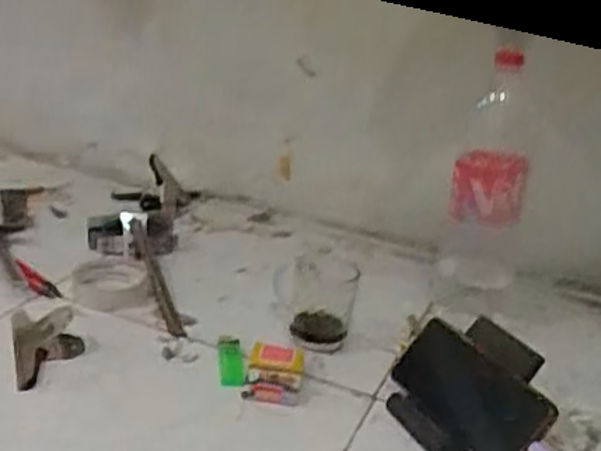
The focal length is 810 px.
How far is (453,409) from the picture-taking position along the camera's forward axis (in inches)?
28.80

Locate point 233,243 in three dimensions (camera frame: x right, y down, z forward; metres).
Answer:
(-0.092, 0.024, 1.111)

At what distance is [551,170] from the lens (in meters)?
0.927

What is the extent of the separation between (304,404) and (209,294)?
0.770ft

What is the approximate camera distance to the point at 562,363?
0.876 m

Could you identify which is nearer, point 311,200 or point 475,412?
point 475,412

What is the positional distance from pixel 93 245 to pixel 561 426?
1.993ft

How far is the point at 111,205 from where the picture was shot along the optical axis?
115.5 centimetres

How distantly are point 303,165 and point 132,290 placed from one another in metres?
0.398

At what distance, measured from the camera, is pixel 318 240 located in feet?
3.772

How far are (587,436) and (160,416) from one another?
1.302ft

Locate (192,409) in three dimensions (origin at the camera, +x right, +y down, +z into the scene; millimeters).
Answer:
(-97, 166, 726)

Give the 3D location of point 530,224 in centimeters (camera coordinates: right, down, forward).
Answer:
(26.7, -0.1, 95.4)

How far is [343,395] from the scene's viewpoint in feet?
2.584

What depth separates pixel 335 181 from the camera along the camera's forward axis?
48.19 inches

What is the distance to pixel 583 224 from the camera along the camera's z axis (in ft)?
3.337

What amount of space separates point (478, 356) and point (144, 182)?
0.691 meters

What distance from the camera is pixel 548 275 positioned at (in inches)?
41.24

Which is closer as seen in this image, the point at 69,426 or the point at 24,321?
the point at 69,426

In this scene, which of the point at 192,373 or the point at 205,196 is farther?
the point at 205,196

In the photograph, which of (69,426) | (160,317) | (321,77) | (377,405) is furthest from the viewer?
(321,77)

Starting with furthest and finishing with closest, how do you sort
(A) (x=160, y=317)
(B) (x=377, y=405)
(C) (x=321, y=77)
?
1. (C) (x=321, y=77)
2. (A) (x=160, y=317)
3. (B) (x=377, y=405)

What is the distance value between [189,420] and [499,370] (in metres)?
0.277
